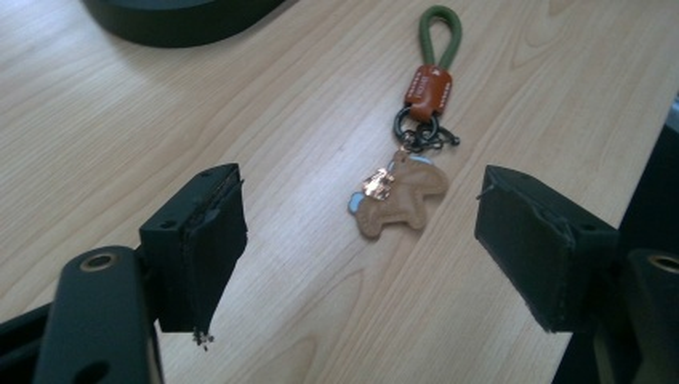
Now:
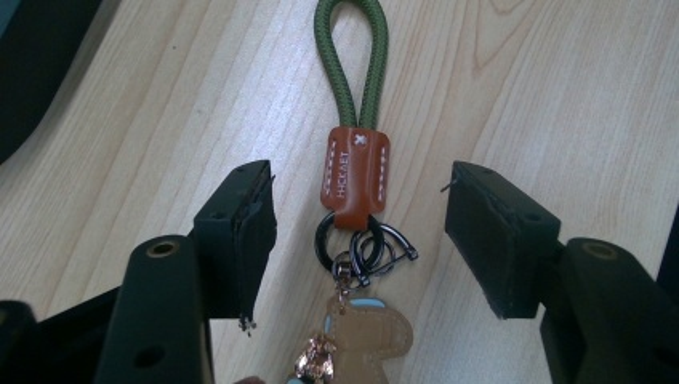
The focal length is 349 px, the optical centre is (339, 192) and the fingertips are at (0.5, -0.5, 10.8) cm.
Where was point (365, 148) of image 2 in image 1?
[438, 78]
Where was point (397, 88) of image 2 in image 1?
[461, 65]
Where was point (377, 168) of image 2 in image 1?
[443, 90]
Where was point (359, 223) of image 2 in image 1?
[426, 115]
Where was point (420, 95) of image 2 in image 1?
[474, 71]
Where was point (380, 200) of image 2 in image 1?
[441, 106]
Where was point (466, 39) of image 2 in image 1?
[508, 52]
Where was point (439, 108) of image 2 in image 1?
[485, 80]
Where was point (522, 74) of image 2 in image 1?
[541, 77]
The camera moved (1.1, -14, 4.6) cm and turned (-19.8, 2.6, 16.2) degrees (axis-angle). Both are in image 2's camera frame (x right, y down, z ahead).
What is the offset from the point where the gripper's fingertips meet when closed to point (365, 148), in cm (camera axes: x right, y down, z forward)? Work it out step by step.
Match in image 1: (438, 78)
Lens distortion: small
Without the rotation = (438, 78) rotated by (19.8, -2.6, -16.2) degrees = (378, -104)
Parallax in y = -104 − 148 = -252 px
Pixels from centre = -104 − 192 = -296 px
Depth = (focal length × move down − pixels from centre × move ahead) / parallax = (349 × (-14) − (-296) × 4.6) / (-252) = (-4886 − (-1361.6)) / (-252) = -3524.4 / (-252) = 14.0 cm
Right of the camera = (x − centre x) × depth / focal length = (365 − 339) × 14.0 / 349 = 1.0 cm
Down from the camera = (y − centre y) × depth / focal length = (148 − 192) × 14.0 / 349 = -1.8 cm
From the fingertips = (right, down, depth) − fingertips = (1.0, -1.8, 14.0) − (0.5, -0.5, 10.8) = (0.5, -1.3, 3.2) cm
Is that point where the fingertips would close? no
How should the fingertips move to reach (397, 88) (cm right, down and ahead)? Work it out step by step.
Match in image 1: (461, 65)
Lens distortion: small
Without the rotation = (461, 65) rotated by (19.8, -2.6, -16.2) degrees = (402, -131)
Parallax in y = -131 − 88 = -219 px
Pixels from centre = -131 − 192 = -323 px
Depth = (focal length × move down − pixels from centre × move ahead) / parallax = (349 × (-14) − (-323) × 4.6) / (-219) = (-4886 − (-1485.8)) / (-219) = -3400.2 / (-219) = 15.5 cm
Right of the camera = (x − centre x) × depth / focal length = (397 − 339) × 15.5 / 349 = 2.6 cm
Down from the camera = (y − centre y) × depth / focal length = (88 − 192) × 15.5 / 349 = -4.6 cm
From the fingertips = (right, down, depth) − fingertips = (2.6, -4.6, 15.5) − (0.5, -0.5, 10.8) = (2.1, -4.1, 4.7) cm
Is that point where the fingertips would close? no
